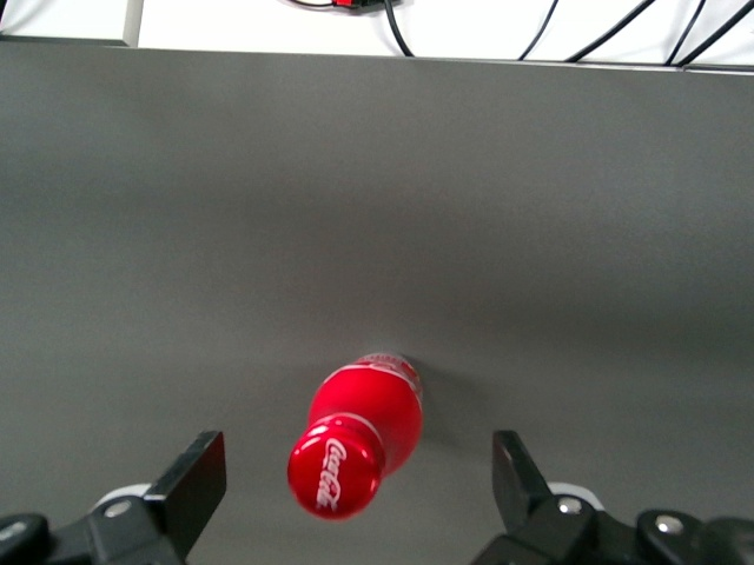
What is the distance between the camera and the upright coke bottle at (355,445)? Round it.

Somewhere near 14 cm.

